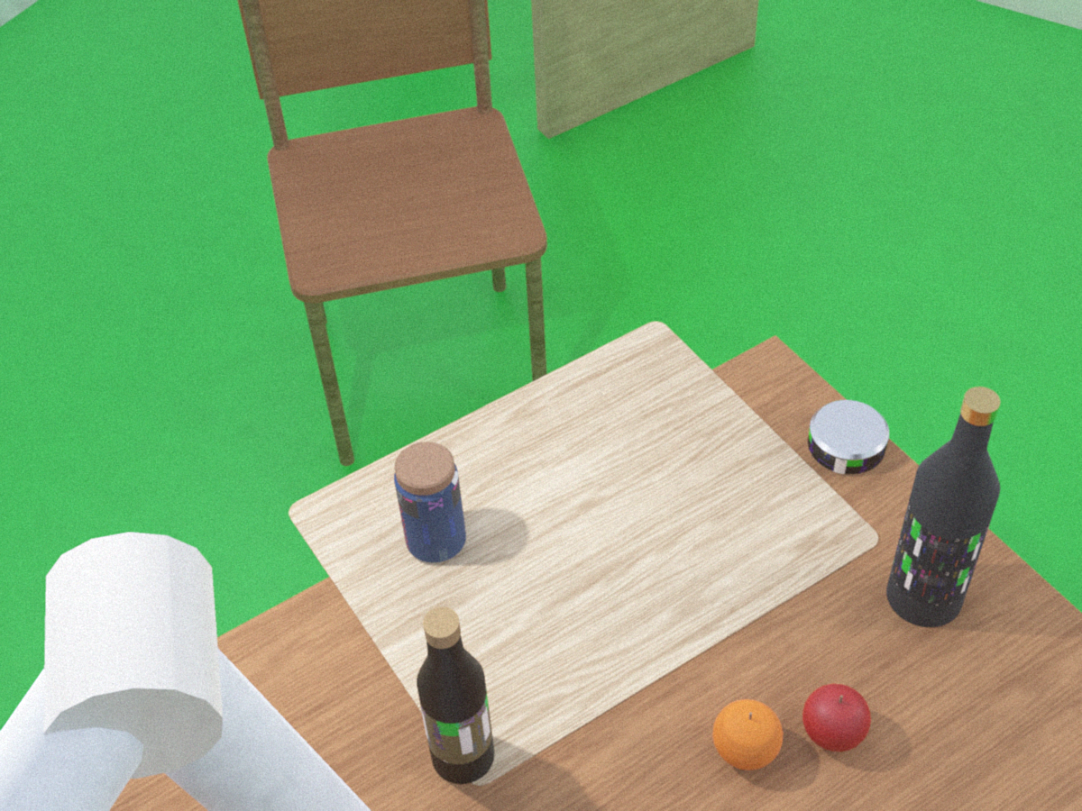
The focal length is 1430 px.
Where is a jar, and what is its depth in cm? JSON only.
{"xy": [430, 502], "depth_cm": 141.2}
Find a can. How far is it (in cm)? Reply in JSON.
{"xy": [848, 437], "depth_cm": 154.5}
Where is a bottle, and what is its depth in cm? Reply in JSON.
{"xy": [947, 519], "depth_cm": 129.4}
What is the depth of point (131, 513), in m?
2.645
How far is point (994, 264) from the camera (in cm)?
299.3
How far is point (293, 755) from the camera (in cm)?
85.6
